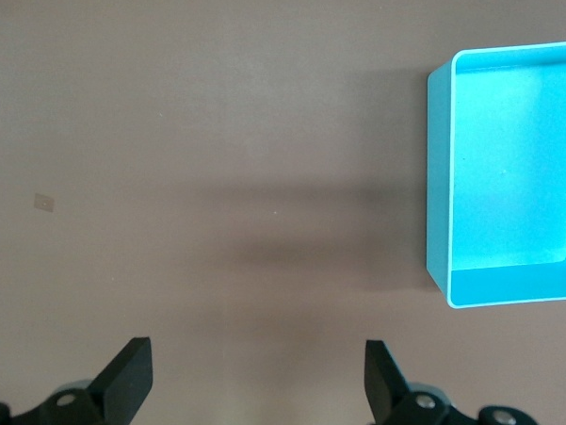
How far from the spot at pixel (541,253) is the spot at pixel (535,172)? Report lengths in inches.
5.1 inches
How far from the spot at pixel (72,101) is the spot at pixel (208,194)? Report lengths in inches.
9.1 inches
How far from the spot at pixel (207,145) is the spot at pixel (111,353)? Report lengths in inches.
15.2 inches
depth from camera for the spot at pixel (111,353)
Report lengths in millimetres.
608 millimetres
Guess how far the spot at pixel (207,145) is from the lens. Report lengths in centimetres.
53.0 centimetres
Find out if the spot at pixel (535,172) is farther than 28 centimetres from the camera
yep
